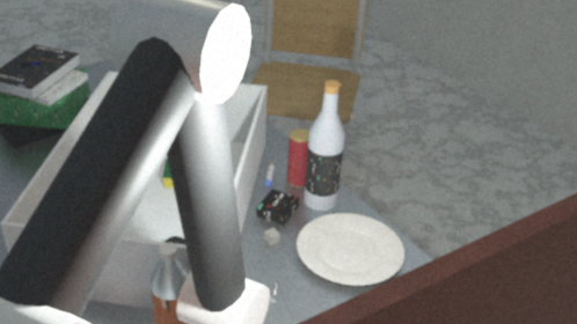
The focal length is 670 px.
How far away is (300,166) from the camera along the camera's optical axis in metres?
1.546

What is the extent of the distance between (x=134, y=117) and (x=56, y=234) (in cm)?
13.8

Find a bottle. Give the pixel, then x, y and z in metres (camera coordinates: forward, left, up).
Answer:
(167, 296), at (1.094, 0.201, -0.225)

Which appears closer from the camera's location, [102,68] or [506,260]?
[506,260]

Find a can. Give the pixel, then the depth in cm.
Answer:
(298, 157), 153.3 cm

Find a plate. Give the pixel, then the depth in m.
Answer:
(350, 249), 1.411 m

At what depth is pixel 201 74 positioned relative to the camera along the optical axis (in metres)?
0.671

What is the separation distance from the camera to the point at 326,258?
1384 mm

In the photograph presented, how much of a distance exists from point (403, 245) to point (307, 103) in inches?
53.69

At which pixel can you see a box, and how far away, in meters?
[277, 207], 1.476 meters

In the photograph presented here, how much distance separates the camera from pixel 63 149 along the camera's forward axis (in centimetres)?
140.0

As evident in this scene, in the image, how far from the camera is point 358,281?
4.332 ft

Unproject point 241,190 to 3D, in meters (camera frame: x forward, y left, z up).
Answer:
(1.376, 0.096, -0.058)

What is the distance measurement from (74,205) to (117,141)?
0.246 feet

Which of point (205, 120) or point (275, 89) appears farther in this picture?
point (275, 89)

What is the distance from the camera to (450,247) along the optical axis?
2751 mm

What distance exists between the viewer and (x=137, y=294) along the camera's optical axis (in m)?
1.229

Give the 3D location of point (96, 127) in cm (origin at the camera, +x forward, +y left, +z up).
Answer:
(61.6, 17.9, 3.2)

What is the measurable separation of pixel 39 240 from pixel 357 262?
3.003 ft

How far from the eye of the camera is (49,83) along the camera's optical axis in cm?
165.7
